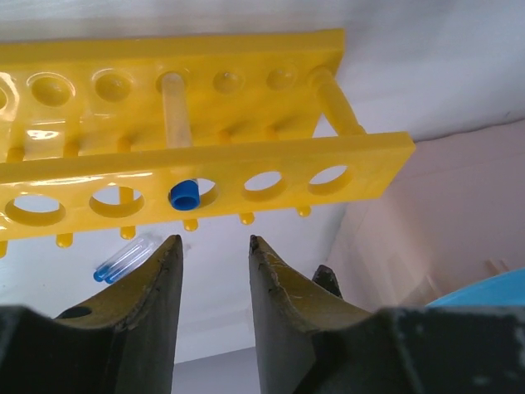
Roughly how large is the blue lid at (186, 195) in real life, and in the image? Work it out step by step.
Real size ≈ 1.3 cm
Opposite edges: (169, 195), (199, 195)
Size in the image = 199 - 169 = 30 px
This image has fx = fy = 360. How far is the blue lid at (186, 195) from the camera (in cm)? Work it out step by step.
Distance from the camera = focal length · real size / size in the image = 360 · 1.3 / 30 = 15.6 cm
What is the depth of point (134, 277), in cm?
9.7
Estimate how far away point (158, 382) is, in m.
0.087
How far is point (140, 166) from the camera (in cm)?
13.8
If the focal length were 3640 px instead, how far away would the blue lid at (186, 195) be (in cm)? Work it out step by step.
Distance from the camera = focal length · real size / size in the image = 3640 · 1.3 / 30 = 157.7 cm
